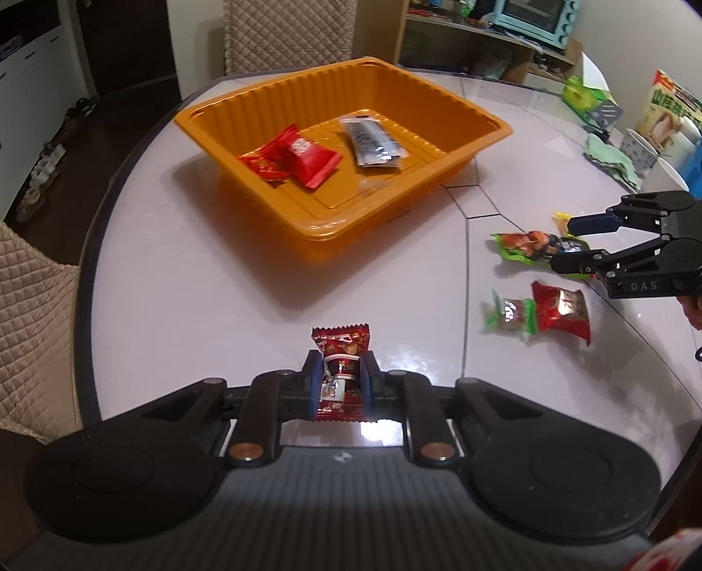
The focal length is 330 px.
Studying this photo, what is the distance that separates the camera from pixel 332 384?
137mm

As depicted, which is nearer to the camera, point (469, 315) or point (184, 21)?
point (469, 315)

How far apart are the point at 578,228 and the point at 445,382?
0.199 m

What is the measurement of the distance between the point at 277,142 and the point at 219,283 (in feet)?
0.468

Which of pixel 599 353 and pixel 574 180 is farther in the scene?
pixel 574 180

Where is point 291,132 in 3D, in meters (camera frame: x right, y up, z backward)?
(-0.050, 0.141, -0.292)

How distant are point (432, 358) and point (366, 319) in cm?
5.3

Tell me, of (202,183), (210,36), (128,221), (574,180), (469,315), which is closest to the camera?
(469,315)

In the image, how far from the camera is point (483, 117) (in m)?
0.298

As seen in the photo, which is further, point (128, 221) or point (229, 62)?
point (229, 62)

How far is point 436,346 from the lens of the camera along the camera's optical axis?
21.6cm

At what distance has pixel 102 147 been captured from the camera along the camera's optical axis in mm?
1527

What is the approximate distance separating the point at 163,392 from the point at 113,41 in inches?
118.25

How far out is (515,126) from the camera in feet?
1.434

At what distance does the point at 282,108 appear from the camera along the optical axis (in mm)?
315

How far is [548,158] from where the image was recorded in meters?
0.393

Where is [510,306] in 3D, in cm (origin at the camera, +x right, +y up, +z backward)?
(12.4, -2.1, -22.0)

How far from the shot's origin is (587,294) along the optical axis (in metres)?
0.255

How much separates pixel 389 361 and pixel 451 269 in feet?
0.316

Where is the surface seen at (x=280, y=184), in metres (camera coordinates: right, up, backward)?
(-0.058, 0.086, -0.290)

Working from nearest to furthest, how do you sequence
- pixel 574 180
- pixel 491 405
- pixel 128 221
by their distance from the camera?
pixel 491 405
pixel 128 221
pixel 574 180

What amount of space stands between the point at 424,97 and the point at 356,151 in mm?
122

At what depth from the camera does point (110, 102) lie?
6.190 feet
